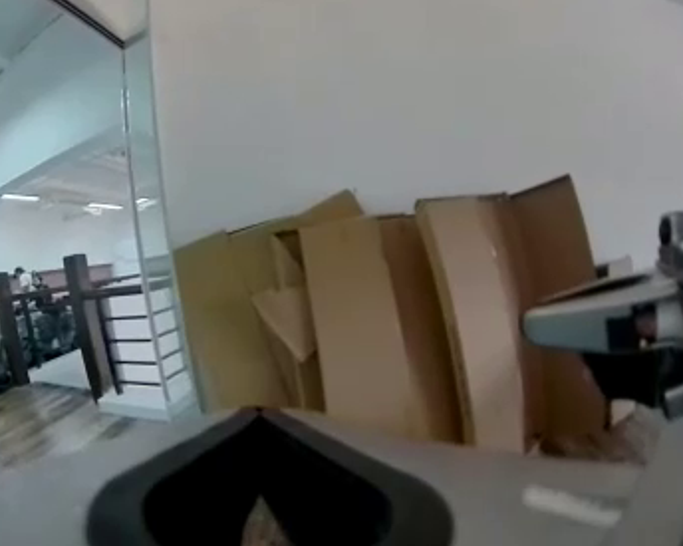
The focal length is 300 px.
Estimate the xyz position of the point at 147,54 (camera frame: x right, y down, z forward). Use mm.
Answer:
(-958, -1211, 1142)

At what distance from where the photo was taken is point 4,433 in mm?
1035

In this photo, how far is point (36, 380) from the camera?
1.882 m

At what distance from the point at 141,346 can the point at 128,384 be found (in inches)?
14.54

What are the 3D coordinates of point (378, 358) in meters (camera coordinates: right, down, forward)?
(0.131, 0.288, 1.036)

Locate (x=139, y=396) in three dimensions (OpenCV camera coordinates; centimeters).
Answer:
(-137.1, 92.2, 171.1)

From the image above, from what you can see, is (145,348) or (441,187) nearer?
(441,187)

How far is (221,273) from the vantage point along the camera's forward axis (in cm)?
114.3

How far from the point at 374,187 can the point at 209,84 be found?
3.257 feet

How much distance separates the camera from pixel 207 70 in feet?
4.138

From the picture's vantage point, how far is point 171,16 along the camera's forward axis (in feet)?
4.047

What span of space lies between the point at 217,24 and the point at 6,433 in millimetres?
3007

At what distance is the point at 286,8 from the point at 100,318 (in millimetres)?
2376

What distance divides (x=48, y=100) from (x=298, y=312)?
2.599 meters

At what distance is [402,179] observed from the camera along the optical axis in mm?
1312

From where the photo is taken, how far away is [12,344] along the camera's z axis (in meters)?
1.665

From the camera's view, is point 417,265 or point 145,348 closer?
point 417,265

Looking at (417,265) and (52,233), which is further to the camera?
(52,233)

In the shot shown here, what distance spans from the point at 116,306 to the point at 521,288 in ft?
7.806

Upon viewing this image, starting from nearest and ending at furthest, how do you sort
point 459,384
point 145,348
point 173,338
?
point 459,384 < point 173,338 < point 145,348

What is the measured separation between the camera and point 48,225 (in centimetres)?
223.7

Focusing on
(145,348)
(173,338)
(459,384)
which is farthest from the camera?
(145,348)

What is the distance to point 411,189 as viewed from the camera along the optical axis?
1314mm
